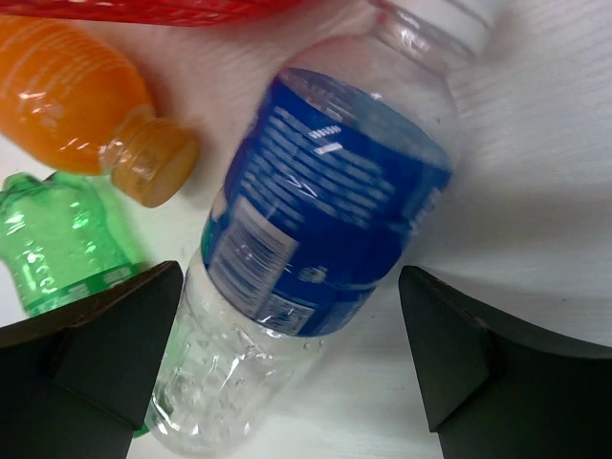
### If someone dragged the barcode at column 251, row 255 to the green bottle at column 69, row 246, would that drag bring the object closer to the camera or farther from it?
farther

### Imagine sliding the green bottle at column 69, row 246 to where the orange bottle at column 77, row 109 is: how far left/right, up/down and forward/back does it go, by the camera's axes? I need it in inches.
1.7 right / 2.3 up / 2.4 back

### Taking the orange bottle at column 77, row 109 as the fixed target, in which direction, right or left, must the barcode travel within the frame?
left

